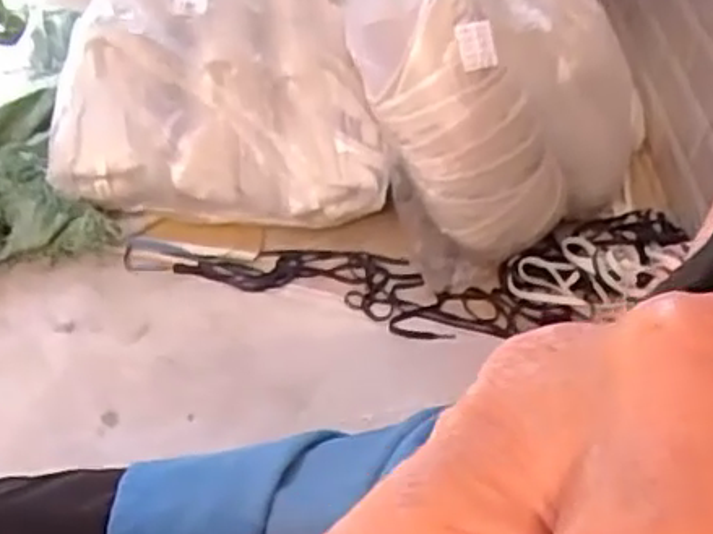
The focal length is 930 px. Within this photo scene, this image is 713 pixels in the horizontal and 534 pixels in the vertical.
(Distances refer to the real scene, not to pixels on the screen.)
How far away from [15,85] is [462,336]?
904mm

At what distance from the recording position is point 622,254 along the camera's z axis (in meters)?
1.153

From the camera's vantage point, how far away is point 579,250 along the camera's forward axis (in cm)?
117.6

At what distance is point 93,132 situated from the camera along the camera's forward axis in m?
1.116

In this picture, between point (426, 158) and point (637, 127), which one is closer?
point (426, 158)

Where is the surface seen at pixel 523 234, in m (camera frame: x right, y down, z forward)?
(0.195, -0.037, 1.115)

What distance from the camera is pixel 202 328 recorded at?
101.4 cm

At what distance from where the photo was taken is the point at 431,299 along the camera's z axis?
1098 mm

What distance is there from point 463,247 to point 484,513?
1.027 m

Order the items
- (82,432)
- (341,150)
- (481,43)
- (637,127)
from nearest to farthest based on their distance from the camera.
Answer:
(82,432) → (481,43) → (341,150) → (637,127)

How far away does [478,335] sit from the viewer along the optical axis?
104.8cm

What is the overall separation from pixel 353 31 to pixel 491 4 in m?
0.189

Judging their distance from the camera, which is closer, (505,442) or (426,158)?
(505,442)

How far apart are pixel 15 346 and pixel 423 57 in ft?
1.777

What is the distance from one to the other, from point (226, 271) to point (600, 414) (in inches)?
39.74

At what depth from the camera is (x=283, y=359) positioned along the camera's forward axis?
38.73 inches

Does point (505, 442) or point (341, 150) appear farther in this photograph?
point (341, 150)

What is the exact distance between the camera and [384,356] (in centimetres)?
101.8

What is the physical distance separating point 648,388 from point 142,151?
1.074 meters

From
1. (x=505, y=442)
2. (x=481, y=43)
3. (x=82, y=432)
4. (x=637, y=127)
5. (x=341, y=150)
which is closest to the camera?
(x=505, y=442)

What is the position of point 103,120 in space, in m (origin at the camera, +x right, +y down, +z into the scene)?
(-0.304, -0.174, 1.120)

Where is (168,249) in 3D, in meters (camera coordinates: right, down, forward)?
(-0.226, -0.020, 1.110)

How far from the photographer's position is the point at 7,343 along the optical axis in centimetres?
98.3
